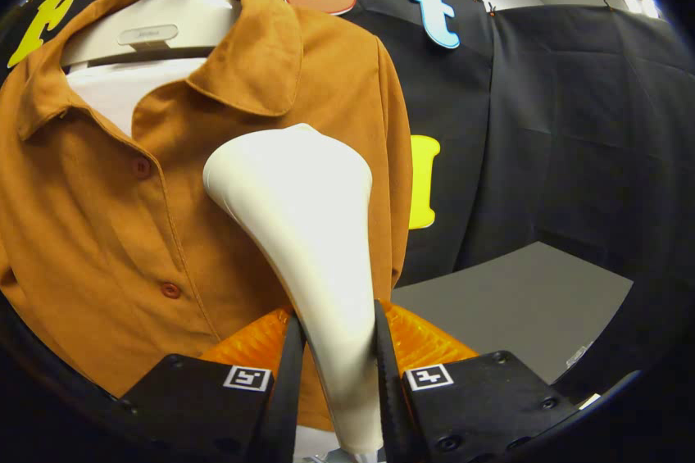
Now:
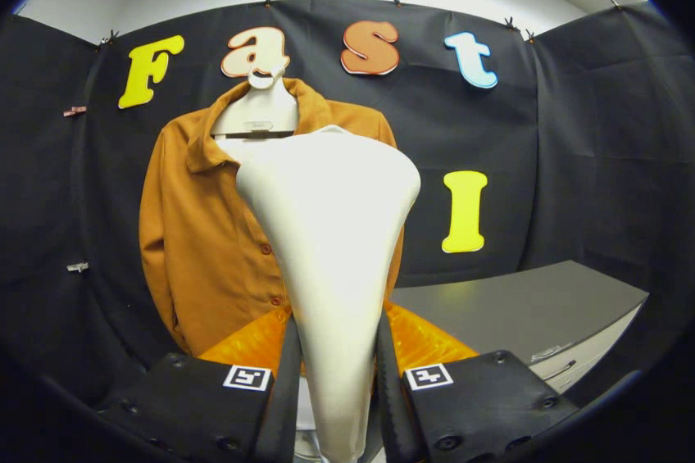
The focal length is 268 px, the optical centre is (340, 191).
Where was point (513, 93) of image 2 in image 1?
[471, 58]
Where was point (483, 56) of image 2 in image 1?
[448, 16]
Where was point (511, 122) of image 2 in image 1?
[465, 87]
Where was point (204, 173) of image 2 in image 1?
[38, 138]
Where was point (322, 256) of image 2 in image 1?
moved
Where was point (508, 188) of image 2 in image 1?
[459, 156]
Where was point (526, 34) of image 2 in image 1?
[488, 7]
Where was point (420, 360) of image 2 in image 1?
on the gripper
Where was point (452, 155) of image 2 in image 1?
hidden
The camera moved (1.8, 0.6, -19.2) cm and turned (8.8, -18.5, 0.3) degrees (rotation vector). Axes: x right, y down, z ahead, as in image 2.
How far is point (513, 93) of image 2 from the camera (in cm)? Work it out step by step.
In image 1: (471, 58)
Lens distortion: too large to triangulate
Depth by eye ≈ 85.0 cm
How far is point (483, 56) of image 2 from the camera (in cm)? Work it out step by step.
In image 1: (448, 16)
Lens distortion: too large to triangulate
Depth by eye ≈ 82.3 cm
